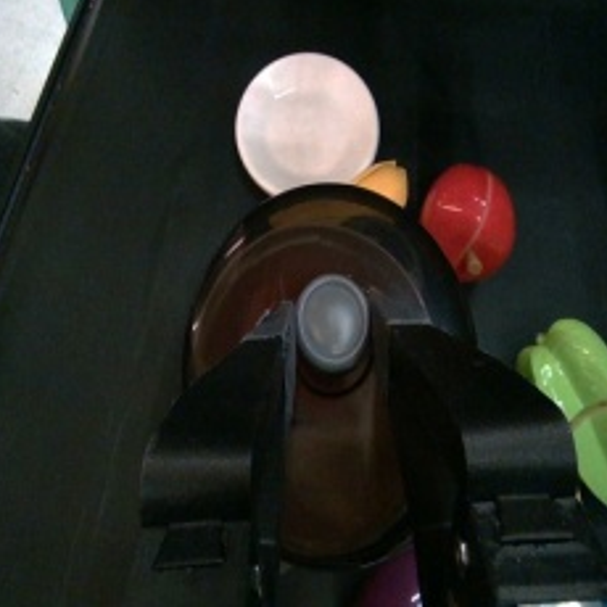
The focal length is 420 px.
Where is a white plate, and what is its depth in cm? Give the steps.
Location: (304, 117)
Endpoints: (235, 133), (372, 108)
Span in the image = sqrt((372 - 235)^2 + (133 - 108)^2) = 139 px
Actual span ≈ 10.0 cm
Depth = focal length * actual span / span in the image = 420 * 10.0 / 139 = 30.2 cm
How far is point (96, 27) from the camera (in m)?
0.337
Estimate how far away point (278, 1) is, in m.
0.350
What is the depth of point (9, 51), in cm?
128.7
